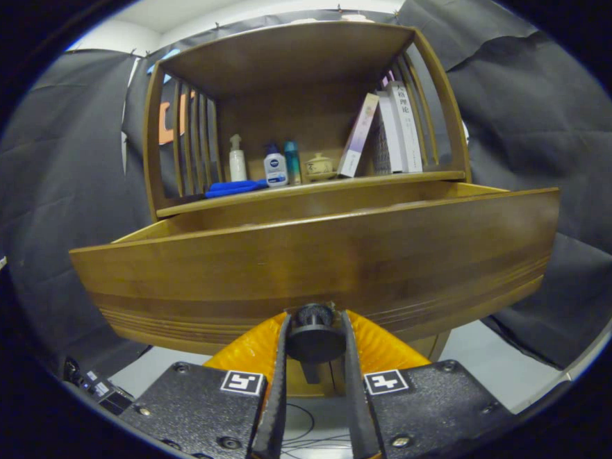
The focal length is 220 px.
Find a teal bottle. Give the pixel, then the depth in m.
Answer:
(292, 163), 0.647 m

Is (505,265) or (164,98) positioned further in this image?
(164,98)

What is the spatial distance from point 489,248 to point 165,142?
4.257ft

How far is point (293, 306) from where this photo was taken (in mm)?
153

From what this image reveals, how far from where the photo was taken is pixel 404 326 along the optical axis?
0.523ft

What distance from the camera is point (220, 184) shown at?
55.1 cm

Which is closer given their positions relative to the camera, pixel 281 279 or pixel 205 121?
pixel 281 279

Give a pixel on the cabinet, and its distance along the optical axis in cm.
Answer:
[303, 63], 43.6 cm

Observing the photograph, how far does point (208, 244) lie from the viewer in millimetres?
139

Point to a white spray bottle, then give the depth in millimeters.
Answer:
(237, 160), 631 millimeters

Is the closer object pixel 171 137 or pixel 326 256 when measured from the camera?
pixel 326 256

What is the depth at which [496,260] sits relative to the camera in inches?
5.58

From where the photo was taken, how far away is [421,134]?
413 millimetres

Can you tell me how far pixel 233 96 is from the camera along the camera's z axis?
59.3 centimetres

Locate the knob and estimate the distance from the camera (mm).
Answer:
(315,334), 109 mm

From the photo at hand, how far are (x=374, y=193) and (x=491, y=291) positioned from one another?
0.260m

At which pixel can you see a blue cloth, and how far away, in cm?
(235, 188), 54.5 cm

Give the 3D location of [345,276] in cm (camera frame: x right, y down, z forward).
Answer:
(2.6, 3.7, 14.6)

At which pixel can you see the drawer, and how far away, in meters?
[313, 267], 0.144 meters

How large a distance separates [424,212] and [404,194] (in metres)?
0.254

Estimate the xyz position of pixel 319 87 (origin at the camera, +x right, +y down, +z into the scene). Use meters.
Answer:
(0.035, -0.536, 0.595)

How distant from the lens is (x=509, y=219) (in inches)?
5.08

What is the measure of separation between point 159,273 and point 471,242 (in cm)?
24.7
